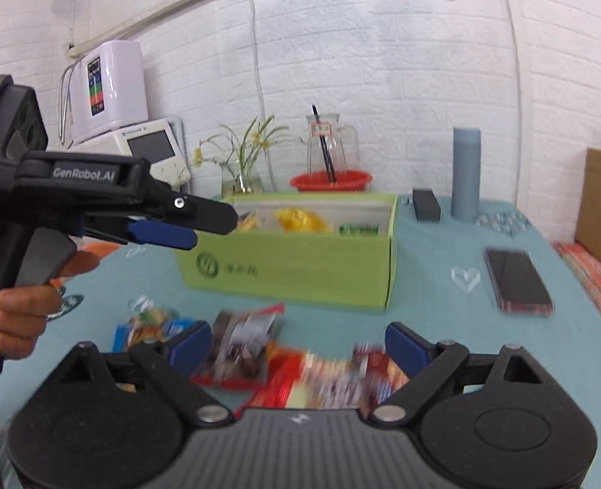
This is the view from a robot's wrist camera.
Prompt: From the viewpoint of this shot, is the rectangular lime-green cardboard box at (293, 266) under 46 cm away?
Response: yes

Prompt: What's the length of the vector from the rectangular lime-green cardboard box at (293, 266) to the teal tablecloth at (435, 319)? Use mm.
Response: 170

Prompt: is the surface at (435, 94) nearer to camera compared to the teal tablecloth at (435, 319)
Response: no

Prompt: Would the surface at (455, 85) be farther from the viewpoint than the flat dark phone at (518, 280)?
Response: yes

